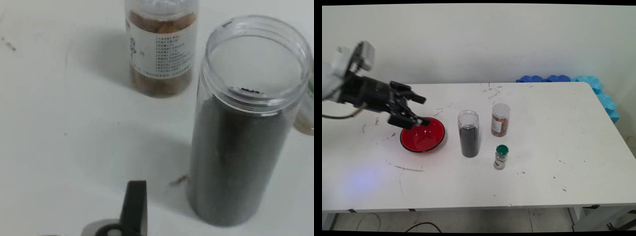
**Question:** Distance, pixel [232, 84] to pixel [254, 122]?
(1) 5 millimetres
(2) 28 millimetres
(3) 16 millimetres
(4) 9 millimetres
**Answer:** (2)

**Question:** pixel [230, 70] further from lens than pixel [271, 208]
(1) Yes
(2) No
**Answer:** (2)

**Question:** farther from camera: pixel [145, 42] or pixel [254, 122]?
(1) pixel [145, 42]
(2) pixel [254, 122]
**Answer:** (1)

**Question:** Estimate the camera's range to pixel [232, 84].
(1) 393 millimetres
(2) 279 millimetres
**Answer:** (2)

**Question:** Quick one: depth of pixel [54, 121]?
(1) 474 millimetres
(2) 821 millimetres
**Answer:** (1)

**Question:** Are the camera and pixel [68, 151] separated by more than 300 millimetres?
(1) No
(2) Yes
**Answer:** (2)

